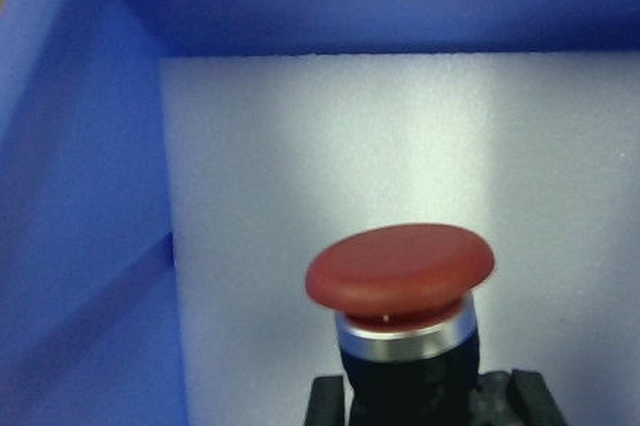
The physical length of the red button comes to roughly 41 millimetres.
